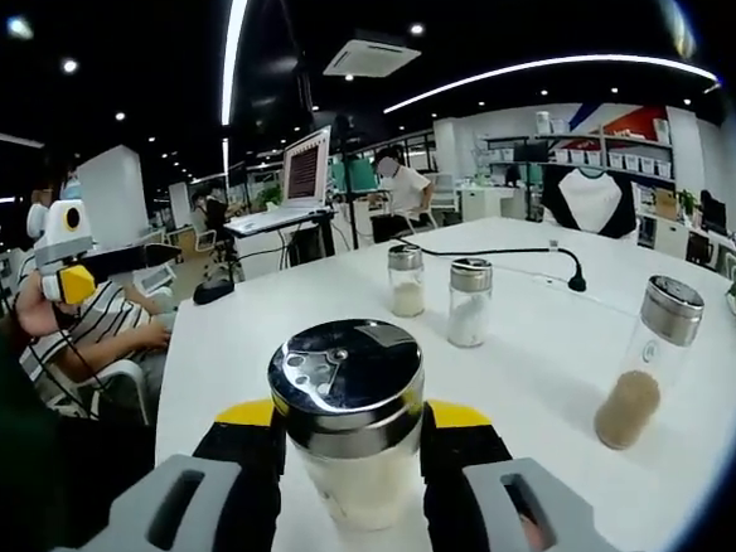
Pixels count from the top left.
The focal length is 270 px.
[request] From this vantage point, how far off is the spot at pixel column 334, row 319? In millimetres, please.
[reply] ~365 millimetres.
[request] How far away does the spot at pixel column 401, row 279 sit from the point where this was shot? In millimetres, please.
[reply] ~331 millimetres.
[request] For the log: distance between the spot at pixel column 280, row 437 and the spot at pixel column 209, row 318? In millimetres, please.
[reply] ~399 millimetres.
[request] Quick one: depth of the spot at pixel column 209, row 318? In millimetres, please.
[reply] ~399 millimetres.
